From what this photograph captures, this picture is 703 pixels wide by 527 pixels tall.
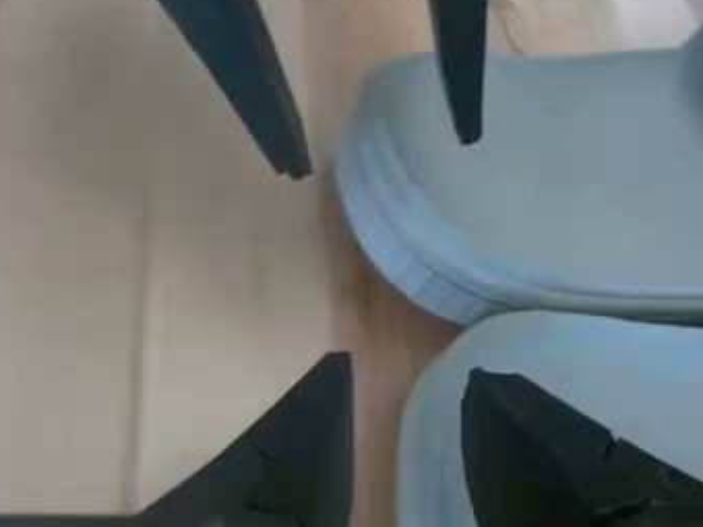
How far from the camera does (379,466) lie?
14.9 cm

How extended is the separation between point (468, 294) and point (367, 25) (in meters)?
0.114

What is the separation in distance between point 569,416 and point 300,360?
3.34 inches

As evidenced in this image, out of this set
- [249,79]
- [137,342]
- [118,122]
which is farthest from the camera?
[118,122]

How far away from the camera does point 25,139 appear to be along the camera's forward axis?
164 mm

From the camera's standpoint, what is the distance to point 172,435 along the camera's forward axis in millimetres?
139

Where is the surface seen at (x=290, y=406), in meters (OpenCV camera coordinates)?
(-0.008, 0.018, 0.083)

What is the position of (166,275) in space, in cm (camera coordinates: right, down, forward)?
(-4.3, 0.3, 15.7)

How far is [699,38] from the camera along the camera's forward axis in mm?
203

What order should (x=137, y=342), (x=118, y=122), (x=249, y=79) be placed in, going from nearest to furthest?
(x=249, y=79)
(x=137, y=342)
(x=118, y=122)

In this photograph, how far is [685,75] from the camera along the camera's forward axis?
0.203m

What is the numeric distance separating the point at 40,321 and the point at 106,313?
0.045ft

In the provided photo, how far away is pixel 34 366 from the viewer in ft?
0.453

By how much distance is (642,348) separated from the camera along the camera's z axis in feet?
0.495

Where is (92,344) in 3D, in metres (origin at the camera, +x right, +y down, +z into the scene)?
(-0.056, 0.017, 0.144)

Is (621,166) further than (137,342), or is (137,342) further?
(621,166)

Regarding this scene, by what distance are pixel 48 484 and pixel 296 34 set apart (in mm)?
147

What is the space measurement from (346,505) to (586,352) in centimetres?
7.8

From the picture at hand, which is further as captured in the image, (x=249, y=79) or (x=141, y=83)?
(x=141, y=83)

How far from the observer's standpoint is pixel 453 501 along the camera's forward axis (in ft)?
0.413

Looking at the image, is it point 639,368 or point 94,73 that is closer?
point 639,368

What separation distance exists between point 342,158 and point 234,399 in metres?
0.061

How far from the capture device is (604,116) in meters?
0.188
